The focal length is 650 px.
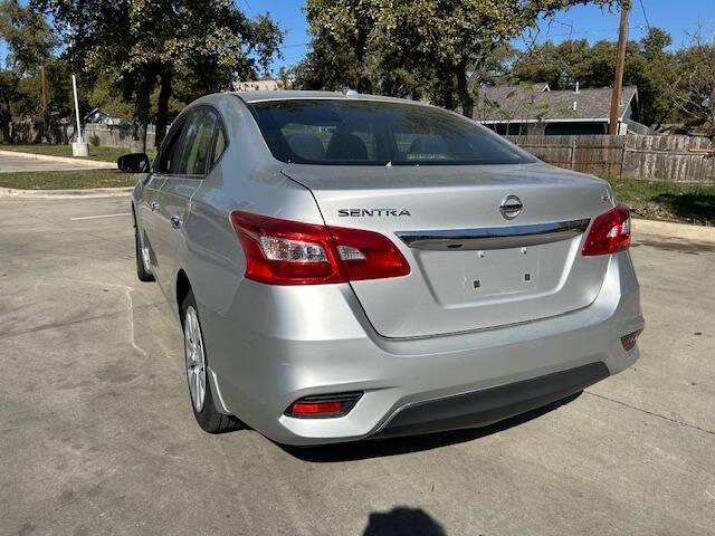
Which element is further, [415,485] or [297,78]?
[297,78]

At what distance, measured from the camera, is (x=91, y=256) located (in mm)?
7676

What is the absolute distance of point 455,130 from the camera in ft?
12.0

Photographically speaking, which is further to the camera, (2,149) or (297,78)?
(2,149)

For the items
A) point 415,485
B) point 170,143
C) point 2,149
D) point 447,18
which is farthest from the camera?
point 2,149

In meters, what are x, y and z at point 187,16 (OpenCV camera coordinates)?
(-4.51, -6.66, 17.12)

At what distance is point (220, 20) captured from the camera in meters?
18.3

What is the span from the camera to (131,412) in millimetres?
3568

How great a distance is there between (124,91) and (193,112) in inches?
690

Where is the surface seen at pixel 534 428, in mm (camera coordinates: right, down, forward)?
(930, 842, 3398)

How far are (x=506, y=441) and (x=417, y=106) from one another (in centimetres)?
205

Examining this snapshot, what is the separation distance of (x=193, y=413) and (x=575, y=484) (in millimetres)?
1978

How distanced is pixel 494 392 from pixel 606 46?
201 feet

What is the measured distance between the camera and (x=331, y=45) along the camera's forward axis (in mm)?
18391

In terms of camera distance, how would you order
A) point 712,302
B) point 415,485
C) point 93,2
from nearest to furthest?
point 415,485 → point 712,302 → point 93,2

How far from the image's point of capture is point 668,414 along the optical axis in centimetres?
356

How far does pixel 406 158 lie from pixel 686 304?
12.6 feet

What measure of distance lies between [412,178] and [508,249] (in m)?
0.49

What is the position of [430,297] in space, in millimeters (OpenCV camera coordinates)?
(281, 114, 2484)

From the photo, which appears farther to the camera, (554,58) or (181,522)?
(554,58)

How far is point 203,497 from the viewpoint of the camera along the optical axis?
276cm

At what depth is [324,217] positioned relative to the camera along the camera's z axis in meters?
2.34

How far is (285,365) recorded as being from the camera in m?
2.36
